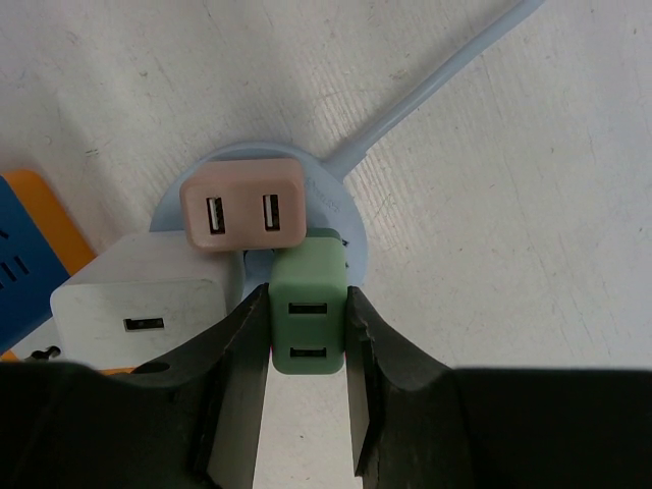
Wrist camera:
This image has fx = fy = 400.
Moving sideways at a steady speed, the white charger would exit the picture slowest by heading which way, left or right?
right
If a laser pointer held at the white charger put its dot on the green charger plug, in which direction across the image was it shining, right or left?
right
